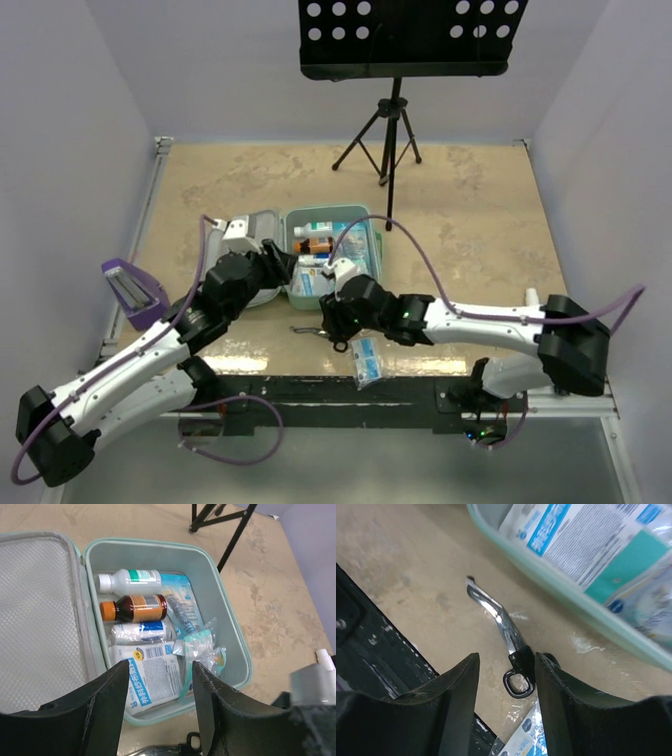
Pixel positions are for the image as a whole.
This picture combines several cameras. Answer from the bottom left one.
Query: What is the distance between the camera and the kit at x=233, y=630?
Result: About 0.345 m.
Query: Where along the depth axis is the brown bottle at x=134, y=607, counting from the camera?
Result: About 0.306 m.
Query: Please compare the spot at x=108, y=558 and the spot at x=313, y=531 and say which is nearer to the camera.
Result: The spot at x=108, y=558.
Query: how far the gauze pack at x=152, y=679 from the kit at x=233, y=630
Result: About 0.158 m.
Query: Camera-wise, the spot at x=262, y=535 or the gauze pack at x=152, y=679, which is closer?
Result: The gauze pack at x=152, y=679.
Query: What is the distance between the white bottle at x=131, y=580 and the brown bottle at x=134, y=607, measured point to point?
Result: About 0.046 m.
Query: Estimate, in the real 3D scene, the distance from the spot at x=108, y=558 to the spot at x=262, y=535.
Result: About 0.562 m.
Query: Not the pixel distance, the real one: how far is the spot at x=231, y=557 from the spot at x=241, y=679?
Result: About 0.352 m.
